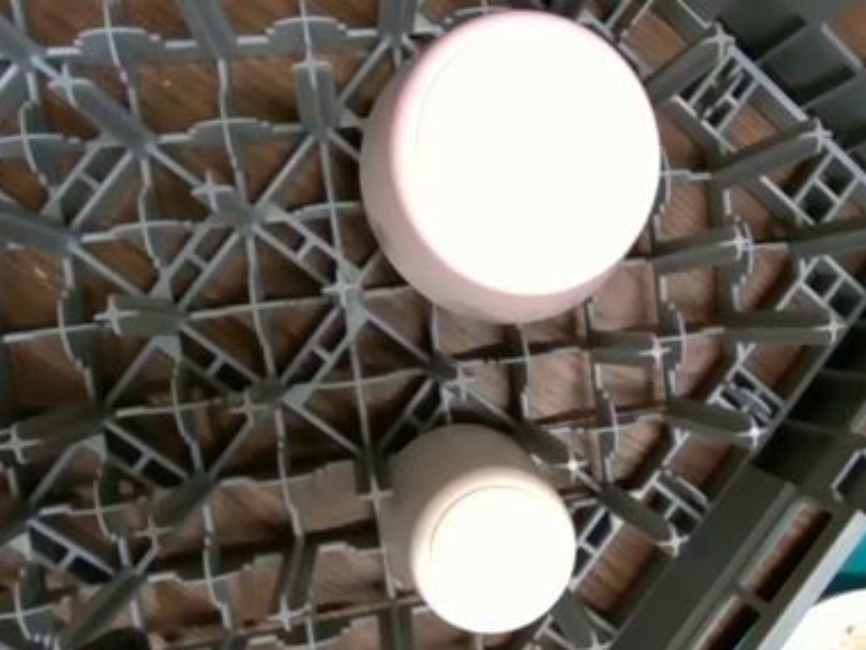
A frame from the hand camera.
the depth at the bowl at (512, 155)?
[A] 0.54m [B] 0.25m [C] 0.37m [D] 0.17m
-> [B]
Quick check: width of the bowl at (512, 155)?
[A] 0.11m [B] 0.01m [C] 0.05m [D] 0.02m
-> [A]
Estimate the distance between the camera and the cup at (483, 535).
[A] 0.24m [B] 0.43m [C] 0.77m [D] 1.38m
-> [A]
